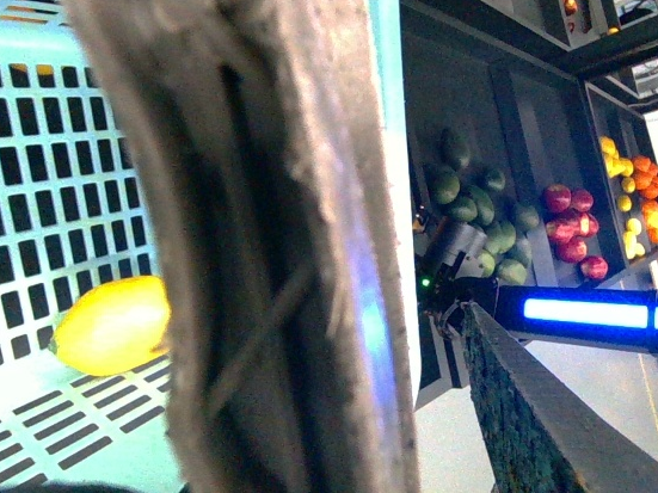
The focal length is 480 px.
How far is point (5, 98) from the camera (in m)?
0.276
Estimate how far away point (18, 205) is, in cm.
28.4
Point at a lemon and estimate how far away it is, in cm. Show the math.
Position in the image: (110, 327)
Edge pixels: (100, 286), (120, 374)
Span in pixels = sqrt((120 - 100)**2 + (374 - 286)**2) = 90 px
Physical span ~ 5.8 cm
Distance from the camera = focal length * physical span / span in pixels = 480 * 5.8 / 90 = 30.9 cm
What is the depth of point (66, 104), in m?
0.302
